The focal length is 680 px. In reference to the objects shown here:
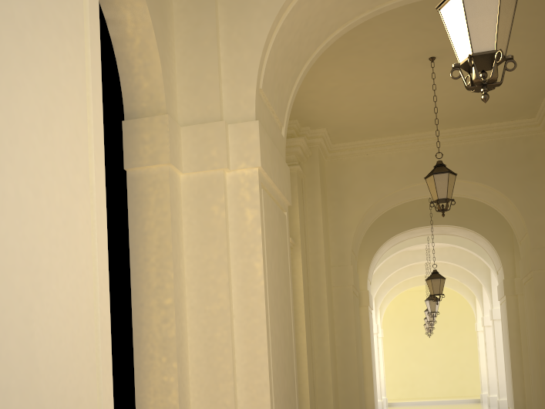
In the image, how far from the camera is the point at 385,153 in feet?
48.6

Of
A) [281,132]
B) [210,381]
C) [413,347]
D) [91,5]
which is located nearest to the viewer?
[91,5]

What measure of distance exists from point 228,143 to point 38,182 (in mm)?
3854

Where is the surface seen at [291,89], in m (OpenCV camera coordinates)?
(0.20, -1.20, 7.65)

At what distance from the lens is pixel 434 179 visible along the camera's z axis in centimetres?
1069

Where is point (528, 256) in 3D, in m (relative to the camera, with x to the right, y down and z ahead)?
(5.19, 1.06, 13.83)

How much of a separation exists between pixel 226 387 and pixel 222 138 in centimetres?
221

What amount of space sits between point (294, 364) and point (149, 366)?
6.22 feet

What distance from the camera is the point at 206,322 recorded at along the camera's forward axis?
5.90 m

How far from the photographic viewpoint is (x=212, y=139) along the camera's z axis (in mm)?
6260

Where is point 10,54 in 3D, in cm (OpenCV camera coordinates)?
(-91, -51, 246)

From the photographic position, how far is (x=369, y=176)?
1478 centimetres

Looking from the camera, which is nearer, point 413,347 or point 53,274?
point 53,274

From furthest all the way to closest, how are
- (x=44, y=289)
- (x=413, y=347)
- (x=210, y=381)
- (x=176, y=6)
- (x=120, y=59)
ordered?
(x=413, y=347) → (x=176, y=6) → (x=120, y=59) → (x=210, y=381) → (x=44, y=289)

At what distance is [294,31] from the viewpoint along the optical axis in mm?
7043

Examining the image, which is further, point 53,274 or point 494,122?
point 494,122

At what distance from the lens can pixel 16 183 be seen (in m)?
2.36

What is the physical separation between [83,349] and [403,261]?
25808 millimetres

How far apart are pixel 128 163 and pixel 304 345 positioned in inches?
288

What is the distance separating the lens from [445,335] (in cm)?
3905

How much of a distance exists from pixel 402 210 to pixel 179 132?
530 inches

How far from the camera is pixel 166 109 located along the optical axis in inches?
241

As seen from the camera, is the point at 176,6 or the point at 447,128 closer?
the point at 176,6
